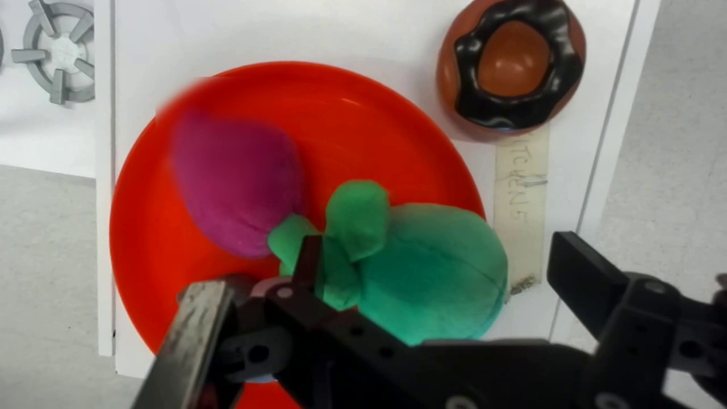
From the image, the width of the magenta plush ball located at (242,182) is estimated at 5.9 cm.
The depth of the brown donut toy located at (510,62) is 17.1 cm.
